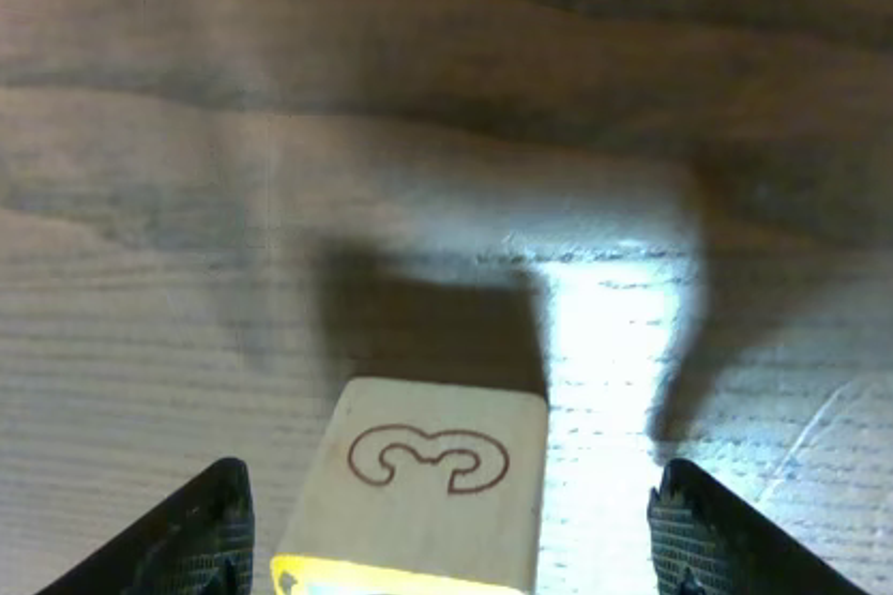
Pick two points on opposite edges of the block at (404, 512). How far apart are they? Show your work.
Physical span ≈ 2.9 cm
Edge pixels: (299, 504), (538, 524)
Span in pixels = √((538 - 299)² + (524 - 504)²) = 240 px
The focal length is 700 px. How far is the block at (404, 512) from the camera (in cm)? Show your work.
Distance from the camera = focal length · physical span / span in pixels = 700 · 2.9 / 240 = 8.5 cm
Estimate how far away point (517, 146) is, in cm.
7.9
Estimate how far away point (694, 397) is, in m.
0.093
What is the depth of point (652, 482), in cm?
10.2
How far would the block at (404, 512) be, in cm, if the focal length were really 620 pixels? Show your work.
Distance from the camera = focal length · physical span / span in pixels = 620 · 2.9 / 240 = 7.5 cm
